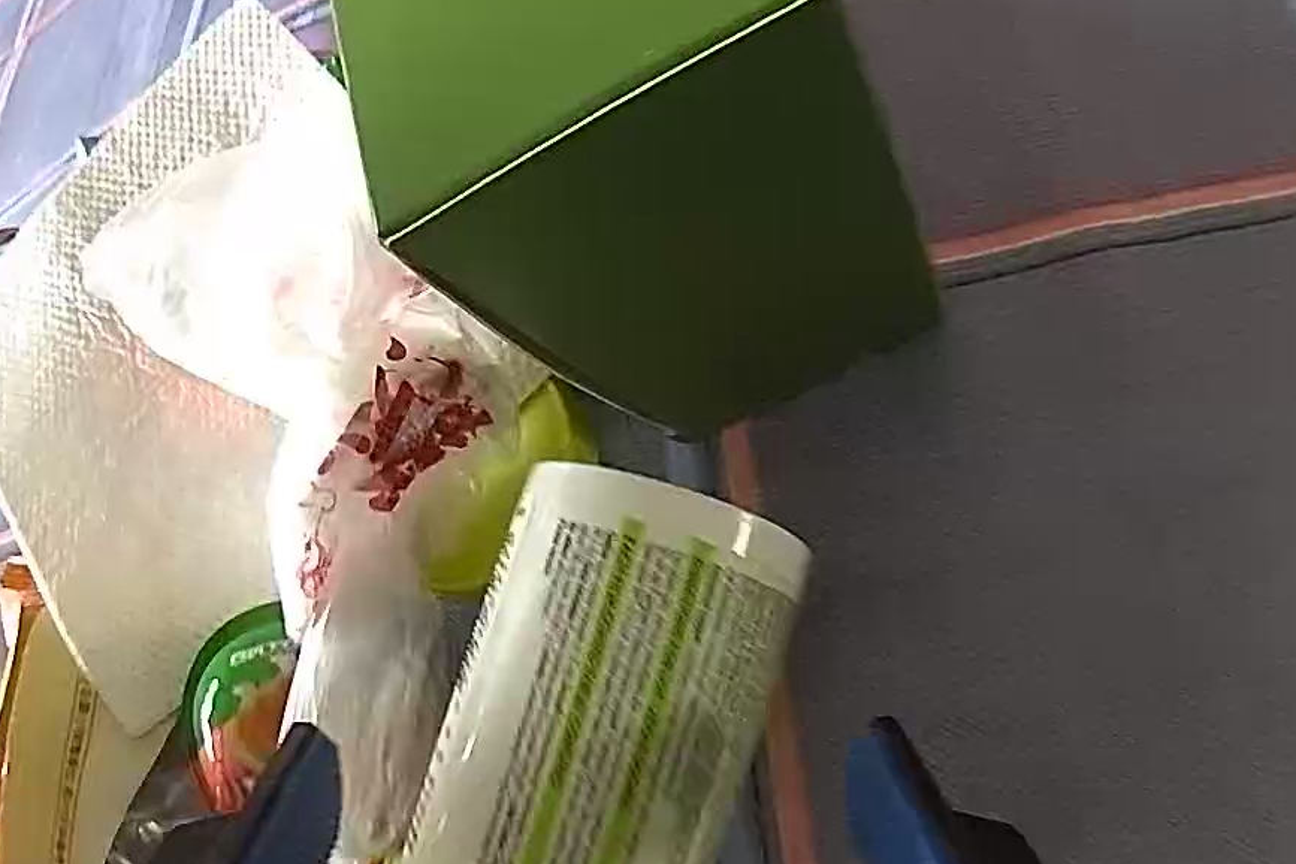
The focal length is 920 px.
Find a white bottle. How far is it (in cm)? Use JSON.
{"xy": [607, 755], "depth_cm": 12.8}
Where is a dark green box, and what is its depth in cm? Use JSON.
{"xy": [622, 82], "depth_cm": 9.2}
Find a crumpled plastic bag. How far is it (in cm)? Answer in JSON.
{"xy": [383, 441], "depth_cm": 16.0}
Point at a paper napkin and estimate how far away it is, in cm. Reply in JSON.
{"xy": [129, 381], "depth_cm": 20.1}
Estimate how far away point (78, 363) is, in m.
0.203
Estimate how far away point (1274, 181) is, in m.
0.143
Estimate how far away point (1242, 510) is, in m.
0.137
